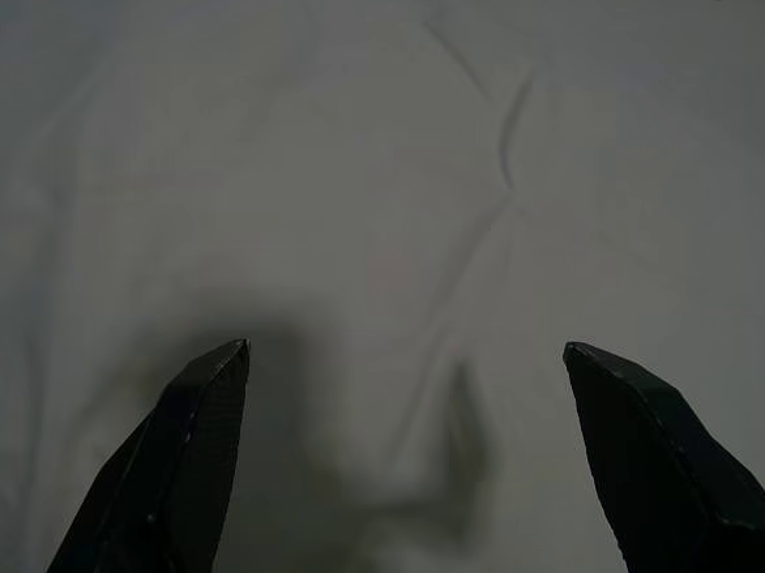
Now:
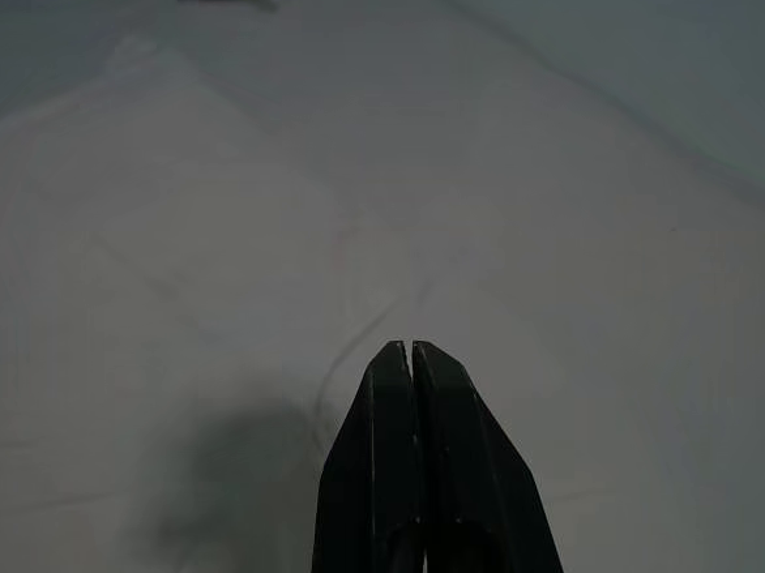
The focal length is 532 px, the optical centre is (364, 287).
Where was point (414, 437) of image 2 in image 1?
on the gripper
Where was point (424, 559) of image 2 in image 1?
on the gripper
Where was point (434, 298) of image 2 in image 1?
[552, 10]
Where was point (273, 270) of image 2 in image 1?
[377, 3]
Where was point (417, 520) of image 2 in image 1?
on the gripper
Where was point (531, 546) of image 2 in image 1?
on the gripper
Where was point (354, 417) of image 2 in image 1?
on the gripper
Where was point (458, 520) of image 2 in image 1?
on the gripper
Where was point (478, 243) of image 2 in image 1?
out of view
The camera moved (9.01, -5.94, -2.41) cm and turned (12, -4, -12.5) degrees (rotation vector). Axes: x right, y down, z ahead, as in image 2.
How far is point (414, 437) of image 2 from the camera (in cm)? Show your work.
In image 1: it moves with the camera, so can't triangulate
Depth ≈ 7.7 cm
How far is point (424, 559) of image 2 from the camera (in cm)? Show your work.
In image 1: it moves with the camera, so can't triangulate
Depth ≈ 7.0 cm
